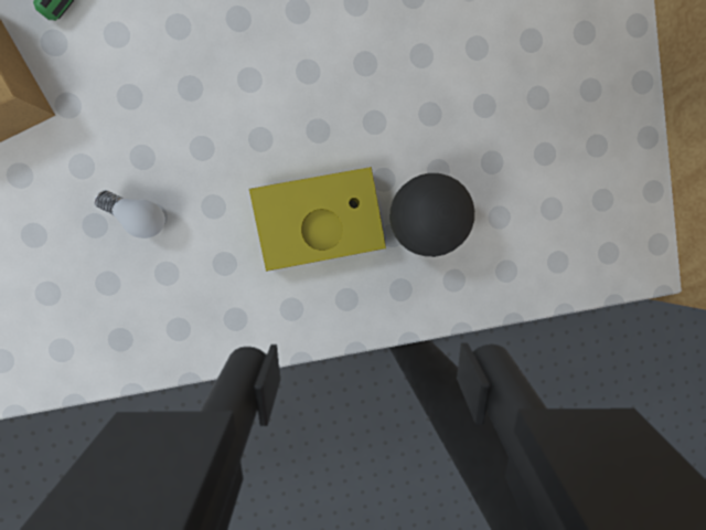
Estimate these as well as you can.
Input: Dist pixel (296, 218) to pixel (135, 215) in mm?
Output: 104 mm
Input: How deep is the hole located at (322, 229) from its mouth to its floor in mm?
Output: 6 mm
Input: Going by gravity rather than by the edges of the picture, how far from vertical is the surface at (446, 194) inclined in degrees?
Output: 66°
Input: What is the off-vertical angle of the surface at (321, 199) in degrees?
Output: 90°
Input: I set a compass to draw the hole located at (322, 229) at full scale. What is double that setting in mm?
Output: 29 mm
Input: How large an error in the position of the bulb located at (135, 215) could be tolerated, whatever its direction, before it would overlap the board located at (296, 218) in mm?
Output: 62 mm
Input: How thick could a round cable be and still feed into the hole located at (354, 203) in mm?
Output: 8 mm
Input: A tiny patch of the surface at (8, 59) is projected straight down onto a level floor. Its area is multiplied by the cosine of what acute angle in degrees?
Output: 90°
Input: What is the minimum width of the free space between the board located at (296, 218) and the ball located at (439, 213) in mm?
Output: 6 mm
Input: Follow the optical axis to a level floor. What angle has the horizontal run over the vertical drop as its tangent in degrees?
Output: 6°
